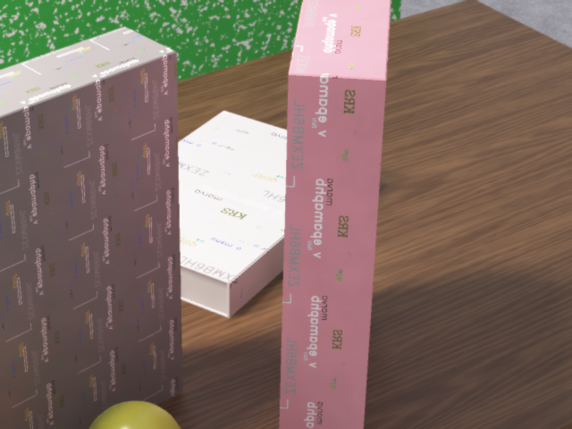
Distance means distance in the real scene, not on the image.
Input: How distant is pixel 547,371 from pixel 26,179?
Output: Somewhere around 17.1 in.
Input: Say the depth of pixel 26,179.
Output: Around 33.6 in.
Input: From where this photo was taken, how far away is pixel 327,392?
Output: I'd say 36.1 in.
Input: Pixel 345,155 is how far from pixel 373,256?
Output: About 2.8 in apart.
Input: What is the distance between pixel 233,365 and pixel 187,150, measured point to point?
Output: Approximately 10.7 in.
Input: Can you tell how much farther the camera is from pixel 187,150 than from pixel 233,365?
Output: Pixel 187,150 is 8.2 in farther back.
